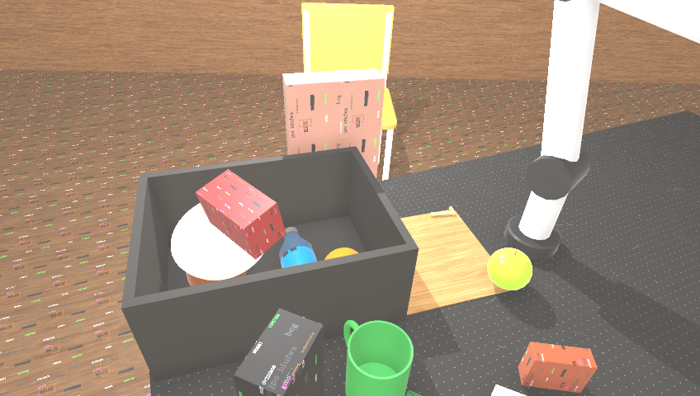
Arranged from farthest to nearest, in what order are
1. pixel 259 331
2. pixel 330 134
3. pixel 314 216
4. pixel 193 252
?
pixel 314 216 → pixel 330 134 → pixel 193 252 → pixel 259 331

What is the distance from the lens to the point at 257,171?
0.802m

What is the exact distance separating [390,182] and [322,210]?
0.223 m

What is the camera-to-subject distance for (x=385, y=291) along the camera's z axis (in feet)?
2.182

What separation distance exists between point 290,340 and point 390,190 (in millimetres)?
587

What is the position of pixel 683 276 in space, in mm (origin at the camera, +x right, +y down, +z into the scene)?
(650, 154, 832)

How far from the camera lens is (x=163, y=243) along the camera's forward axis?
789 millimetres

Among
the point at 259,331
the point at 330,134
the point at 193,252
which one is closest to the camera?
the point at 259,331

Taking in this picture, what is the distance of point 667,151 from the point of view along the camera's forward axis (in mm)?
1219

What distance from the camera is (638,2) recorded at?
545 mm

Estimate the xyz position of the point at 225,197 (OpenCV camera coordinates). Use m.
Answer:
(-0.193, -0.001, 0.663)

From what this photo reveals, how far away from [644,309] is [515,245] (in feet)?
0.787

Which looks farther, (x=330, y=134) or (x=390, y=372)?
(x=330, y=134)

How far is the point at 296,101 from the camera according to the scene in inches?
30.44

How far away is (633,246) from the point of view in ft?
2.943

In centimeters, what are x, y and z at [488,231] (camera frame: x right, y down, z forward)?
(29.7, 7.2, 91.9)

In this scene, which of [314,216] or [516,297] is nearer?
[516,297]

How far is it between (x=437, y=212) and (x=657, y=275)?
0.437 m

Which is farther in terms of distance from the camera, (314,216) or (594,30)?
(314,216)

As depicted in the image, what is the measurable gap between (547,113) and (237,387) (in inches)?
25.09

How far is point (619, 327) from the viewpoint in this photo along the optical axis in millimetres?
732

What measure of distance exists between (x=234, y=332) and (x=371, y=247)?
0.991ft

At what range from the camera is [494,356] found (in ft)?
2.230
